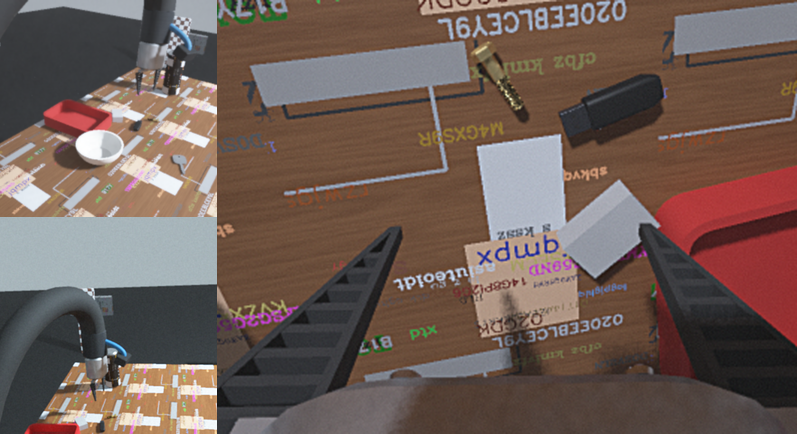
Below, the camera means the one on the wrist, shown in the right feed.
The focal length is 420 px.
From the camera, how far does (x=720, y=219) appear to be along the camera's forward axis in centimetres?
19.4

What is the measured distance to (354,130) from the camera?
0.589 feet

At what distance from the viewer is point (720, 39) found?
0.18m

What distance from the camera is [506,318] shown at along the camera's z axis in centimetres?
24.7

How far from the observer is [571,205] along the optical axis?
0.21 metres
